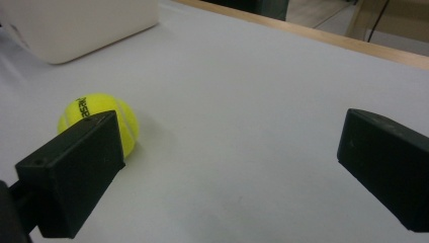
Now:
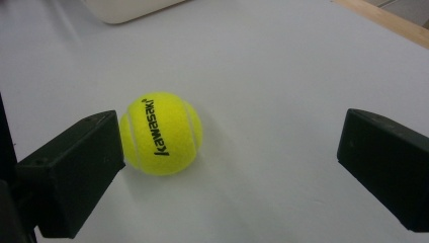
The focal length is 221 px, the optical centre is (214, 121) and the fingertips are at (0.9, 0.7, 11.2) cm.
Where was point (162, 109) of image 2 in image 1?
[93, 101]
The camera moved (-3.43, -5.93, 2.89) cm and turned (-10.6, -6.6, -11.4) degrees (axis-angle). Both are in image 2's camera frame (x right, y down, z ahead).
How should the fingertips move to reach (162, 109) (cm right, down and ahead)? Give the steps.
In image 1: (93, 101)
Lens distortion: small
With the camera's turn undone = (93, 101) rotated by (10.6, 6.6, 11.4) degrees = (130, 40)
Disparity in y = 40 - 109 = -69 px
Pixels from centre = 40 - 121 = -81 px
Depth = (focal length × move down - pixels from centre × move ahead) / disparity = (221 × (-5.93) - (-81) × 2.89) / (-69) = (-1310.53 - (-234.09)) / (-69) = -1076.44 / (-69) = 15.6 cm
Right of the camera = (x - centre x) × depth / focal length = (162 - 214) × 15.6 / 221 = -3.7 cm
Down from the camera = (y - centre y) × depth / focal length = (109 - 121) × 15.6 / 221 = -0.8 cm
Offset = (right, down, depth) - fingertips = (-3.7, -0.8, 15.6) - (0.9, 0.7, 11.2) = (-4.6, -1.5, 4.4) cm
Is that point where the fingertips would close? no
